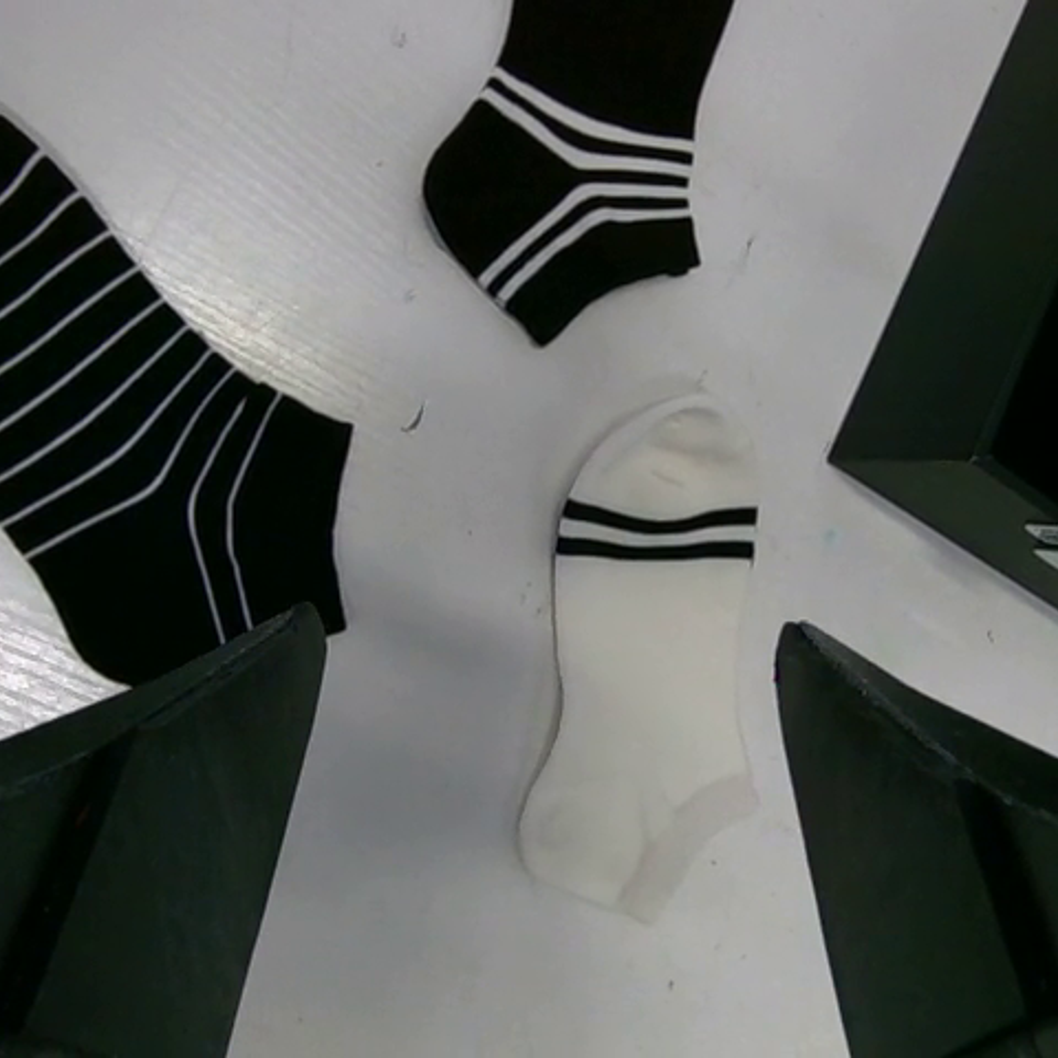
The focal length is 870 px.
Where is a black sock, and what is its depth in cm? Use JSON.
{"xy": [569, 155], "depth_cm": 29.4}
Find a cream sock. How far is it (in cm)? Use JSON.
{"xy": [642, 686], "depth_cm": 32.2}
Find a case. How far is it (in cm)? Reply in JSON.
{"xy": [984, 289], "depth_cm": 31.2}
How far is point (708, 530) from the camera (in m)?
0.324
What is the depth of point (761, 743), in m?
0.349
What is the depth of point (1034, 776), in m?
0.082
